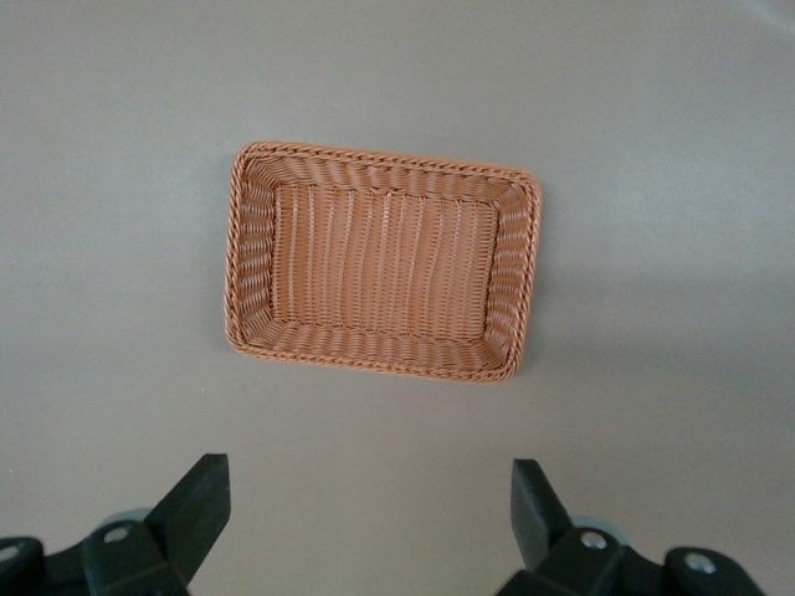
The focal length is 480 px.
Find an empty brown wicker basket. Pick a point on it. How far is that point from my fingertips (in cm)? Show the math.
Where the fingertips would meet: pixel (371, 485), depth ≈ 16.4 cm
Empty brown wicker basket: pixel (386, 160), depth ≈ 52.6 cm
Ahead = object depth − fingertip depth = 52.6 − 16.4 = 36.2 cm
Right of the fingertips ≈ -0.6 cm
Down from the fingertips ≈ -21.8 cm
Total distance = √(ahead² + right² + down²) = √(36.2² + (-0.6)² + (-21.8)²) = 42.3 cm
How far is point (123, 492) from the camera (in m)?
0.643
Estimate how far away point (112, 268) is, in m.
0.604
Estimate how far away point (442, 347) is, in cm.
59.4
